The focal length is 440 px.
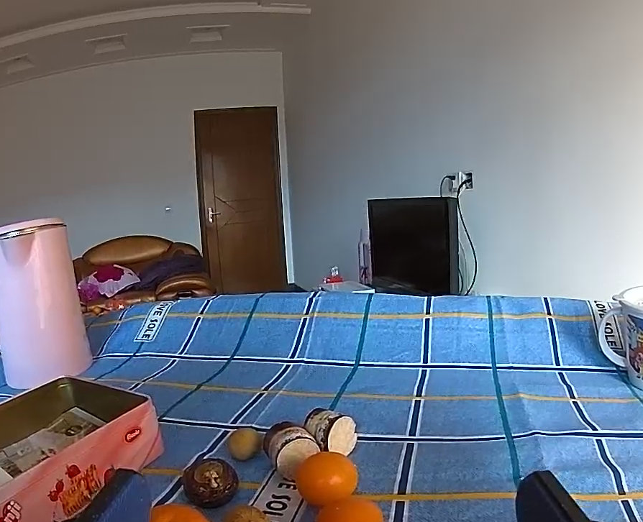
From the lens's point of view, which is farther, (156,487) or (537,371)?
(537,371)

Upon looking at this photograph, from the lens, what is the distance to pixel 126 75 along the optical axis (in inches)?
158.13

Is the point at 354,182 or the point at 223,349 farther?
the point at 354,182

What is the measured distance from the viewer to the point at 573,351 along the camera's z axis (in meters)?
0.444

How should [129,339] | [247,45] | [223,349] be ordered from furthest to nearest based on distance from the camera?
1. [247,45]
2. [129,339]
3. [223,349]

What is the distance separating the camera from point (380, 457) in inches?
11.71

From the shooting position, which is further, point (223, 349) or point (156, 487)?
point (223, 349)

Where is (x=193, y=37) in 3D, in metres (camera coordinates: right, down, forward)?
(-1.240, -2.253, 3.847)

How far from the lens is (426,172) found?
2.130 m

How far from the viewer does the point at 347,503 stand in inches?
8.08

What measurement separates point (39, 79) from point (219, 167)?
2.278m

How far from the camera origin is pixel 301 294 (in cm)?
60.2

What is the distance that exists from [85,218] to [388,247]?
126.95 inches

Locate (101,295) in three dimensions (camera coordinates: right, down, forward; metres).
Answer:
(-1.786, 0.214, 3.287)

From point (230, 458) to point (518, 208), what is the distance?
1.504 meters

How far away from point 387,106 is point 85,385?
239.4 centimetres

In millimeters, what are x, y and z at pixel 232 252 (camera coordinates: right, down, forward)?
(-933, -109, 4621)

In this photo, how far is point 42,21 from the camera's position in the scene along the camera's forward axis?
2827 mm

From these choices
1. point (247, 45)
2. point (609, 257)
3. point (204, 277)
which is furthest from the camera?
point (247, 45)

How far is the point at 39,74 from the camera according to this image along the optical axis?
3.638 meters

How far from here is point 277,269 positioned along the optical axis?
4.810 metres

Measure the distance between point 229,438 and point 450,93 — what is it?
75.03 inches

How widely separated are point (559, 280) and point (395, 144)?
52.15 inches
